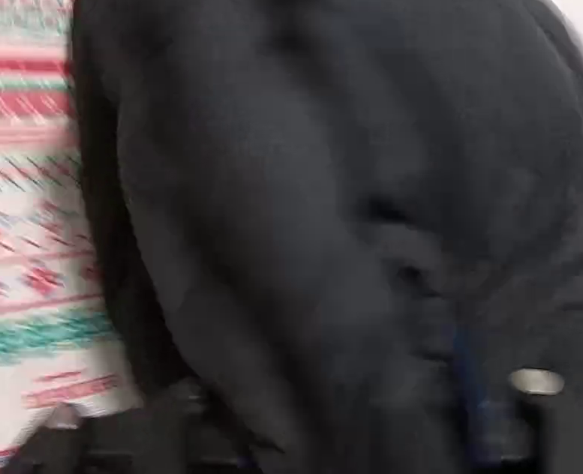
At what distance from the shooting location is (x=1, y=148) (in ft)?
0.649

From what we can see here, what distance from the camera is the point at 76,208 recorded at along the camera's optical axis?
0.212 metres

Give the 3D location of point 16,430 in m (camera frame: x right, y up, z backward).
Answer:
(-0.112, -0.078, -0.150)

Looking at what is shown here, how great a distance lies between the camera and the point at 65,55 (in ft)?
0.799

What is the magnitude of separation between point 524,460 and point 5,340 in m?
0.187

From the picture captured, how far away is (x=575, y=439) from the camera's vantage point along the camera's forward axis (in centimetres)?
5.9

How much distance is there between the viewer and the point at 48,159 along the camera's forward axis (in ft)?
0.696

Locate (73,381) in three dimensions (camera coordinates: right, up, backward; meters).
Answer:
(-0.093, -0.062, -0.174)

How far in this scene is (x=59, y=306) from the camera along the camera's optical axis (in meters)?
0.186

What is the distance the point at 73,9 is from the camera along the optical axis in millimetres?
262

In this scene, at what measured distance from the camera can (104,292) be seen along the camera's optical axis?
0.647 feet

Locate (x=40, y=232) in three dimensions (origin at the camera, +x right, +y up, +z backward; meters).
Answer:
(-0.118, -0.001, -0.195)

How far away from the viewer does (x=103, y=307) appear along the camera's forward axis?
0.198 metres
